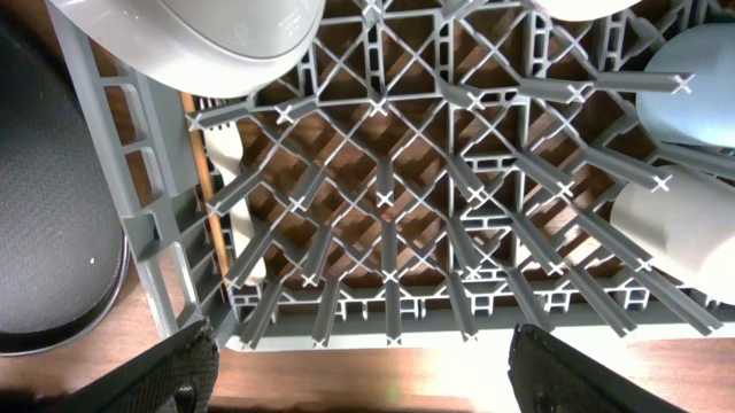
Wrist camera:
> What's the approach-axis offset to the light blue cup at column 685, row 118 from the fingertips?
158 mm
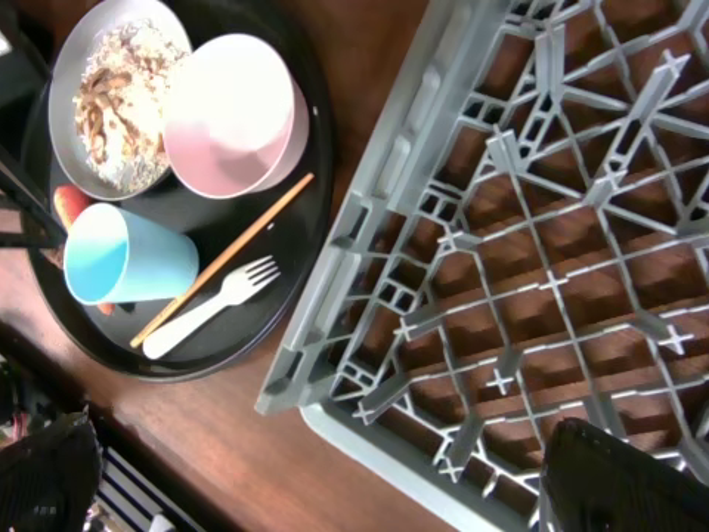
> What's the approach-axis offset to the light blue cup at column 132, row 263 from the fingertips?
241 mm
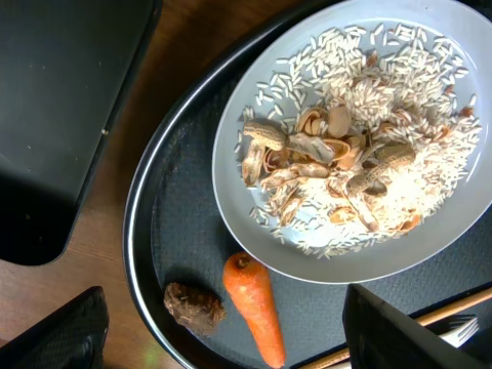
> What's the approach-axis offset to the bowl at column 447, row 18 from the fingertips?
120 mm
